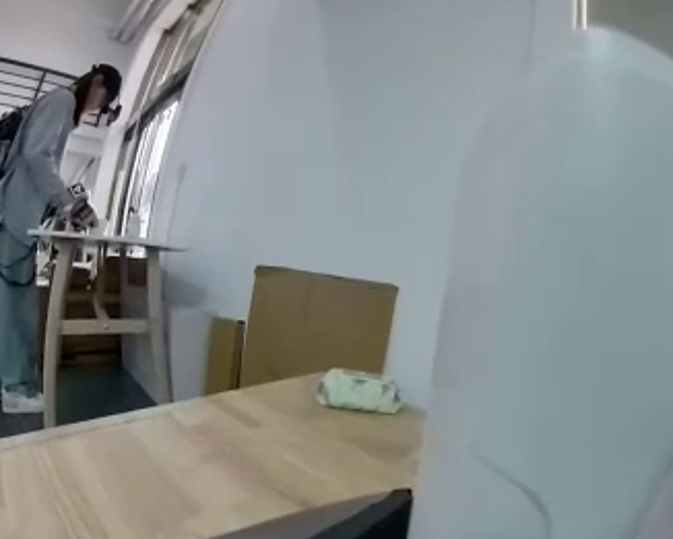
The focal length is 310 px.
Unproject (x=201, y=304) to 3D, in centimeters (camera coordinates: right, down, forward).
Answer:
(-66.4, 15.0, 155.7)

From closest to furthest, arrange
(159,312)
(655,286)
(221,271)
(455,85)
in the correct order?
(655,286) < (455,85) < (159,312) < (221,271)

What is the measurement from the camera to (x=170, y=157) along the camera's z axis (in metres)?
2.236

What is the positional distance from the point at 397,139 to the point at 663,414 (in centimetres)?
99.1

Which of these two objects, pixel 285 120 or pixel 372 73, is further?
pixel 285 120

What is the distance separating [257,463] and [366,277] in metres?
0.624

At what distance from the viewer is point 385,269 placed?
87.5cm

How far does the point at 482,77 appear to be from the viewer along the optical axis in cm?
77.5

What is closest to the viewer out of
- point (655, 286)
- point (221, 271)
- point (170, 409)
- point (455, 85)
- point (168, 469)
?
point (655, 286)

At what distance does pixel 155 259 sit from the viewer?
4.036 ft

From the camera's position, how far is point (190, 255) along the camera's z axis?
1.716 metres

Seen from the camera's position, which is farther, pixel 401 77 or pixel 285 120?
pixel 285 120

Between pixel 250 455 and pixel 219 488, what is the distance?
0.081 m

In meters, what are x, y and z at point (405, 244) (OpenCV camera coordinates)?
(0.183, -0.071, 0.845)

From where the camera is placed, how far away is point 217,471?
13.47 inches

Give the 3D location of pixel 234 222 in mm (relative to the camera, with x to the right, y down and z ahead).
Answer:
(-450, -214, 1448)

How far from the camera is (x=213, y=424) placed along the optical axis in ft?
1.533

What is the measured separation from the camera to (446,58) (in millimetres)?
863

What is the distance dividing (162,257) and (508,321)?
230.4 centimetres

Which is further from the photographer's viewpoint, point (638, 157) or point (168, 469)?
point (168, 469)

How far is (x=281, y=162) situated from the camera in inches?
50.34

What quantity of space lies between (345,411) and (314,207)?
72.6 centimetres
